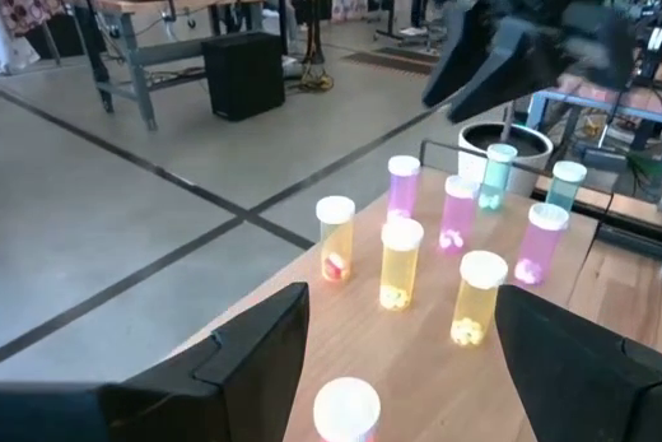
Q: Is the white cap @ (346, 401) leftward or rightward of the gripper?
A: left
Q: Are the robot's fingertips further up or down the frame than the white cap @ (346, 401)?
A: up
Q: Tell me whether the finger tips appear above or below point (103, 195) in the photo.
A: below
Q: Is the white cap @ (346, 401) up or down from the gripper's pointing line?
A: down
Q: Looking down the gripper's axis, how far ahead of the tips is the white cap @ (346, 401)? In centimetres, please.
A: 4
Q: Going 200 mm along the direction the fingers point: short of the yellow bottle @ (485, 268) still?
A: no
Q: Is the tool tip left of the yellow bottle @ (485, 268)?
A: yes
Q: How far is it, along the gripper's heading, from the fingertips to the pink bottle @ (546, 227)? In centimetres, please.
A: 18
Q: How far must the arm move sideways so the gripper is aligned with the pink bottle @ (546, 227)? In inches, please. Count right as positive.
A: 4
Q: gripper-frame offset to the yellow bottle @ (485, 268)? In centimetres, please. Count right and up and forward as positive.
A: (6, -5, 12)
